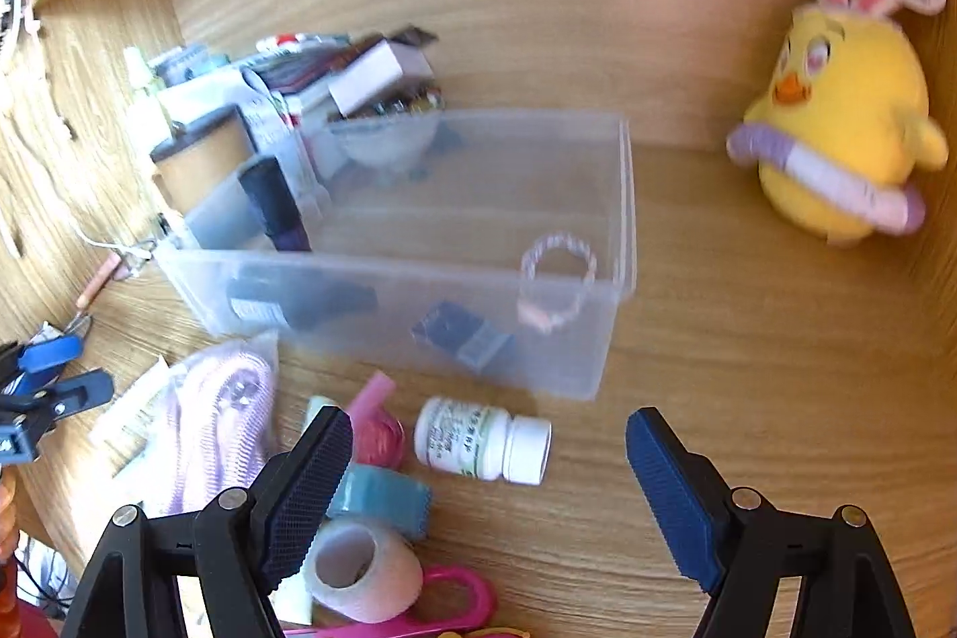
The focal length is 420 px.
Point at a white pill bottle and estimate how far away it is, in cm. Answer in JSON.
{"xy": [462, 438], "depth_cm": 14.8}
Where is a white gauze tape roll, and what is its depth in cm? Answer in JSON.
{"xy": [361, 572], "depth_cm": 11.5}
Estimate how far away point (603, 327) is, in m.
0.144
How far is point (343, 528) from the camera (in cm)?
12.2
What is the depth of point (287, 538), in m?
0.067
